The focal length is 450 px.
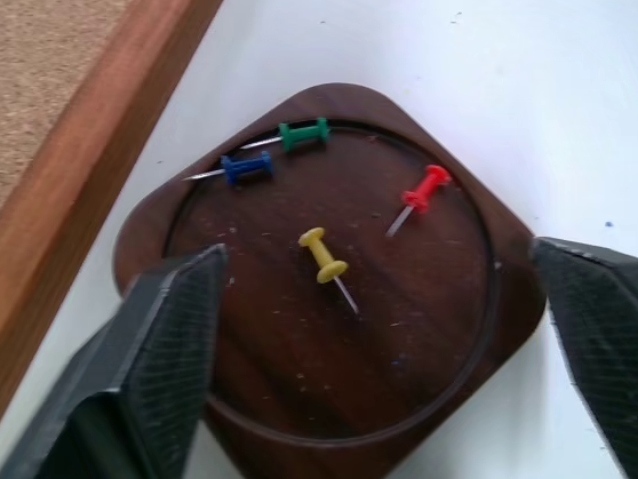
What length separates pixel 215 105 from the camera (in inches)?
5.68

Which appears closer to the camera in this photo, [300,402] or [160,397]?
[160,397]

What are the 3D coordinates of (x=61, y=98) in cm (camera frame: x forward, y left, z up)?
(13.8, 8.0, 4.4)

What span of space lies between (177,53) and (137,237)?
66mm

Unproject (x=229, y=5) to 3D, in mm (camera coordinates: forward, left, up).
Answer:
(159, 32, 83)

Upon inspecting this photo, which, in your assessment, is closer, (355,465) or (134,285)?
(134,285)

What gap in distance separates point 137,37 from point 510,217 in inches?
5.00

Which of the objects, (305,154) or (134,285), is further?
(305,154)

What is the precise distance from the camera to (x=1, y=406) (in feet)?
0.35

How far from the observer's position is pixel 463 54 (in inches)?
6.04

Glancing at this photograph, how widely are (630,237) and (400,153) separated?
0.225 feet

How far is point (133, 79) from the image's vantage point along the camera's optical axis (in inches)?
5.35

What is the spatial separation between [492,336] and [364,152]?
6.0 centimetres

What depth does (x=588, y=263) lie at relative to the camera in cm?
8.0

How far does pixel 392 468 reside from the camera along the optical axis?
10.1cm

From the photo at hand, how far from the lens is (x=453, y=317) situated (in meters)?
0.11

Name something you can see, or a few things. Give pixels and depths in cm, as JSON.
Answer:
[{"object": "brown tray", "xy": [499, 304], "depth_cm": 11.2}, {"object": "red pushpin", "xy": [420, 196], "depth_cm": 11.9}]

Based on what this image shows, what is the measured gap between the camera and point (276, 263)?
119 mm
